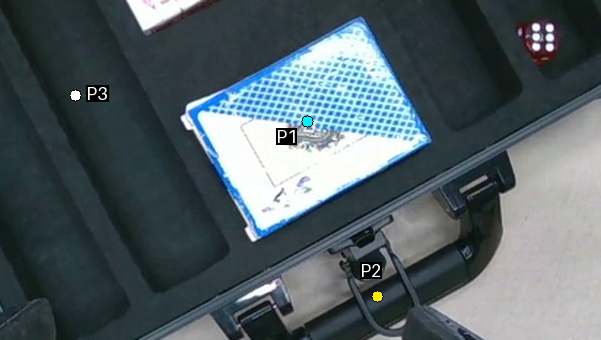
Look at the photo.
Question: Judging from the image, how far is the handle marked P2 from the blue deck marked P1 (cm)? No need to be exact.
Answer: Approximately 10 centimetres.

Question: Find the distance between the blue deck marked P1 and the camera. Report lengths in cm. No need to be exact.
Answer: That's 28 centimetres.

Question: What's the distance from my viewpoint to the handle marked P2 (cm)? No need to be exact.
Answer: Looks like 32 centimetres.

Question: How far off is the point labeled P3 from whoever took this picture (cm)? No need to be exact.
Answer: It's 31 centimetres away.

